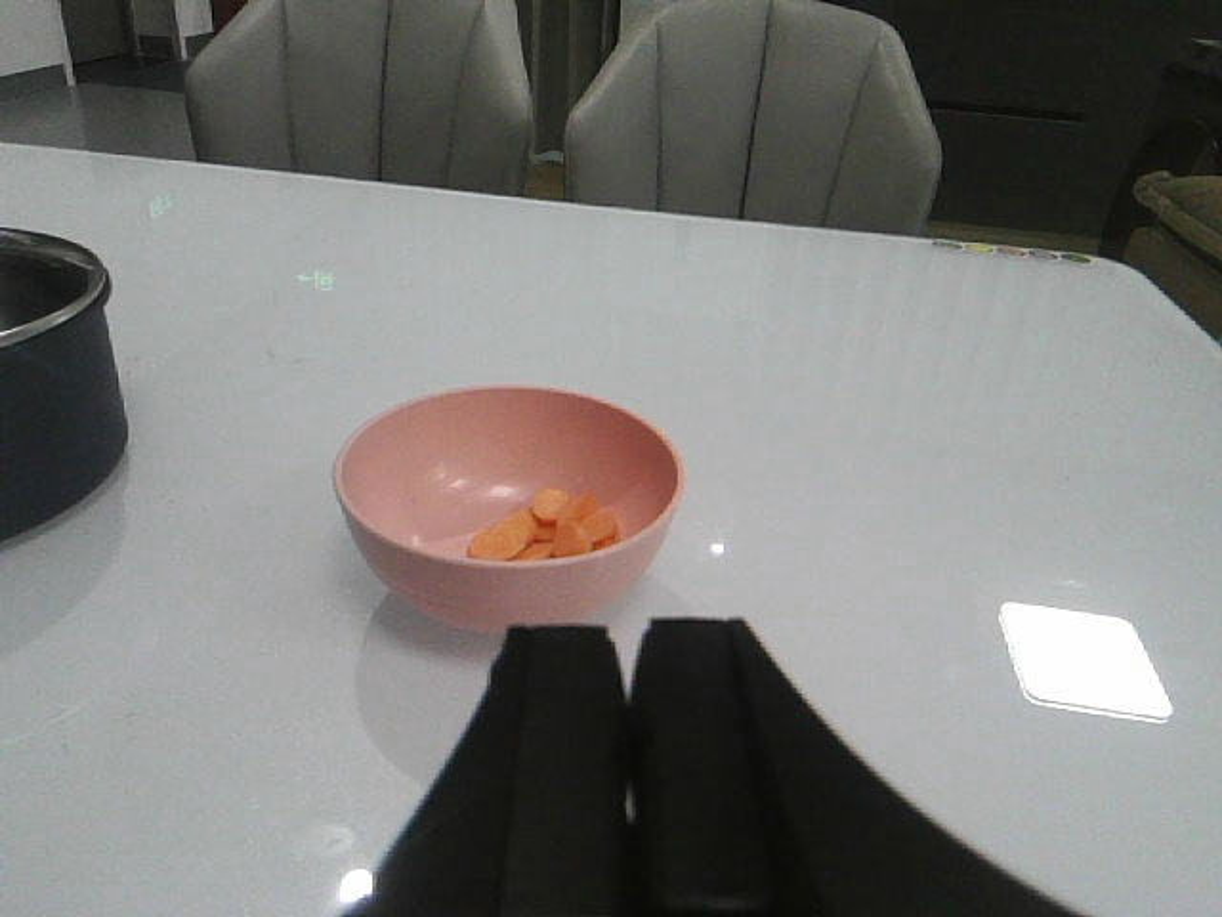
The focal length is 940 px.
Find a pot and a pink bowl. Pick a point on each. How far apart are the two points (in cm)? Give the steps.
Pot: at (62, 402), depth ≈ 39.0 cm
Pink bowl: at (440, 467), depth ≈ 41.1 cm
Gap in the image plane ≈ 15.4 cm
Depth gap = 41.1 - 39.0 = 2.1 cm
Total distance = √(gap in the image plane² + depth gap²) = √(15.4² + 2.1²) = 15.5 cm
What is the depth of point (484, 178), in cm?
126.7
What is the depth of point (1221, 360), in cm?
65.4
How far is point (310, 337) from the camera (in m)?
0.59
